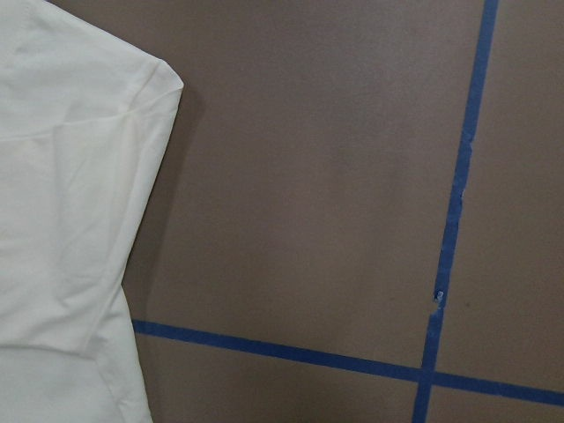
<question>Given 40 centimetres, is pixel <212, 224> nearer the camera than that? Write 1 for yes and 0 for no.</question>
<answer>1</answer>
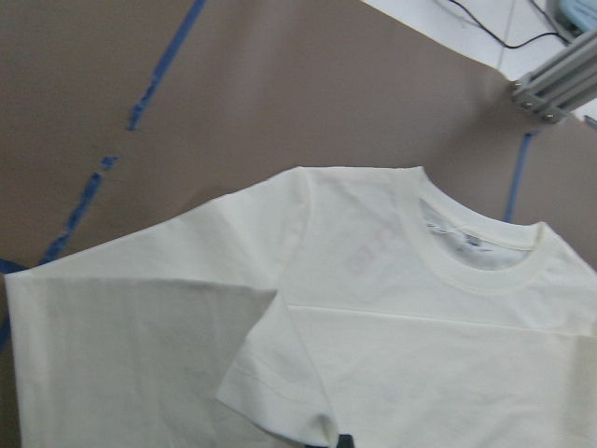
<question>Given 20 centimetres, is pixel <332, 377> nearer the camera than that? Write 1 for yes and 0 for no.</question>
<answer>0</answer>
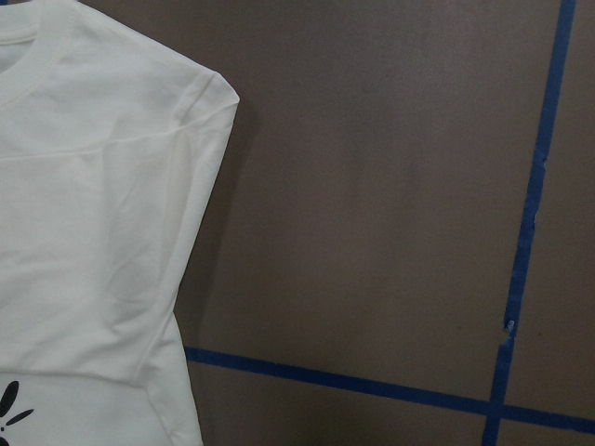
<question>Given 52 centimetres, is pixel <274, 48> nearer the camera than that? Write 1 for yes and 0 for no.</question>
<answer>1</answer>
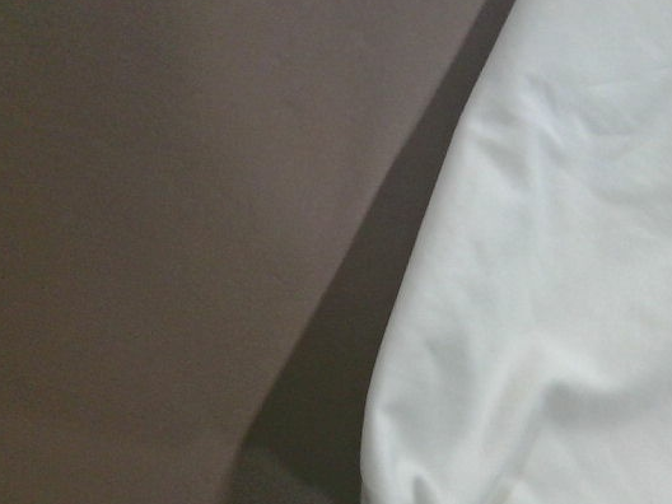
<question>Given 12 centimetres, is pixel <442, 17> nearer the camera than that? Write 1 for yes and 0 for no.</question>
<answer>0</answer>
